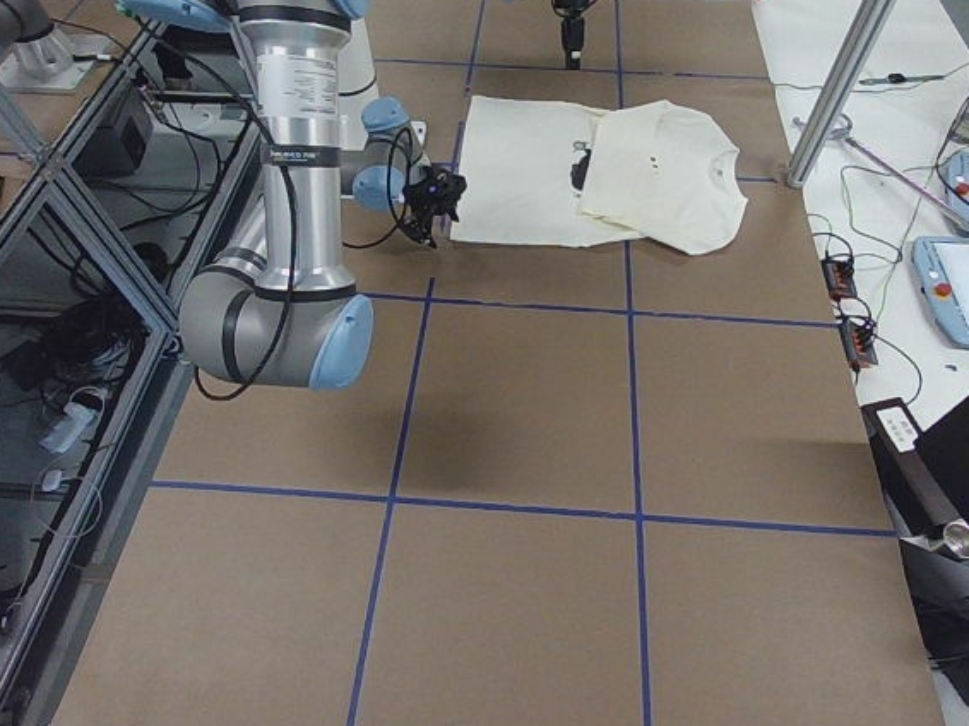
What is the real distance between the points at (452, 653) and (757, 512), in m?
0.52
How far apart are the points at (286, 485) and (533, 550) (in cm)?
41.5
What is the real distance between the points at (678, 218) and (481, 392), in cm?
60.4
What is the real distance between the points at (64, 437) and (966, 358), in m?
2.33
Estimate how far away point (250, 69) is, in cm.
127.2
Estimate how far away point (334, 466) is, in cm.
105.7
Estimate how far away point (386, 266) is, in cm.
130.4
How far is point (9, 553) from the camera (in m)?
1.69
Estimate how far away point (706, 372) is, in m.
1.16
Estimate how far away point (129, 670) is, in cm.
88.6
